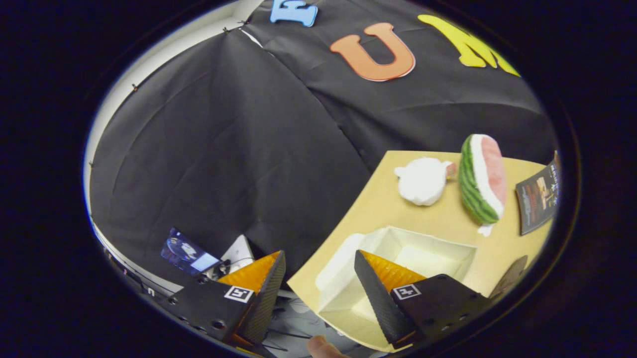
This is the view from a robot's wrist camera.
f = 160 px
From the camera's point of view, is the smooth table at (448, 218) more than 80 cm away? (Y/N)
N

Measure the straight-line distance from the smooth table at (448, 218) to the spot at pixel (284, 183). Measure in cm.
74.8 cm

Depth reading at the open rectangular storage box at (399, 259) in cm?
32.8 cm

Distance of the spot at pixel (256, 204) from the lens in cm?
81.1 cm

Estimate the camera's range to the spot at pixel (378, 249). Measure in cm.
27.9 cm

Need the closer of the spot at pixel (217, 198) and the spot at pixel (328, 242) to the camera.
the spot at pixel (328, 242)

quick check: the spot at pixel (257, 123) or the spot at pixel (278, 202) closer to cam?
the spot at pixel (257, 123)

The spot at pixel (284, 183) is how far from the camera in cm?
82.4 cm

